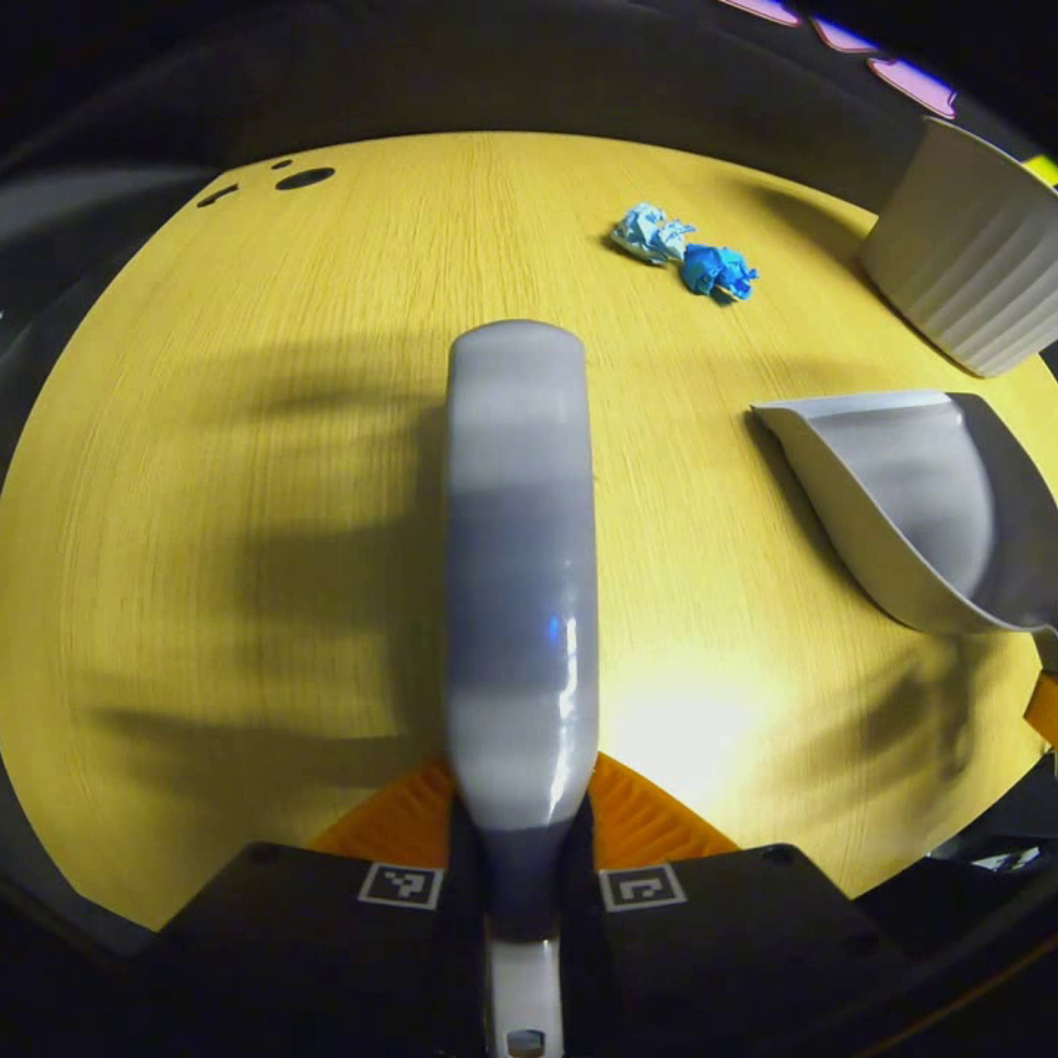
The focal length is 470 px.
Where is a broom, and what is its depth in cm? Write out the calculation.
Location: (522, 573)
Edges: (445, 689), (598, 689)
Size in the image = 598 − 445 = 153 px
True size ≈ 3.8 cm
Distance from the camera = focal length × true size ÷ size in the image = 470 × 3.8 ÷ 153 = 11.7 cm
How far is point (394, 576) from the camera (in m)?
0.176
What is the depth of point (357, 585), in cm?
17.4
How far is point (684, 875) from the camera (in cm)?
6.4
